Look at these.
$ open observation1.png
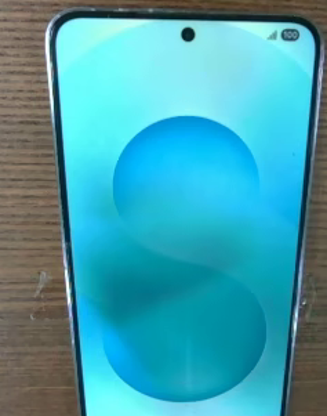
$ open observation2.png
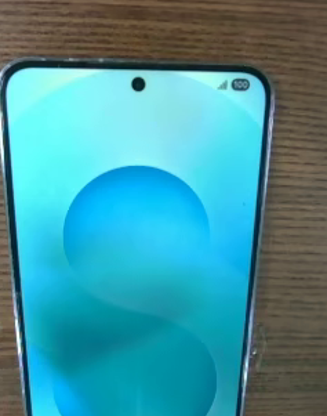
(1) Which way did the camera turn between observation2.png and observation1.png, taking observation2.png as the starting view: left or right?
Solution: left
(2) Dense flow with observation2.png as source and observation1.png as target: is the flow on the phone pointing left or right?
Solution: right
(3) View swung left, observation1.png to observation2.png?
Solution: no
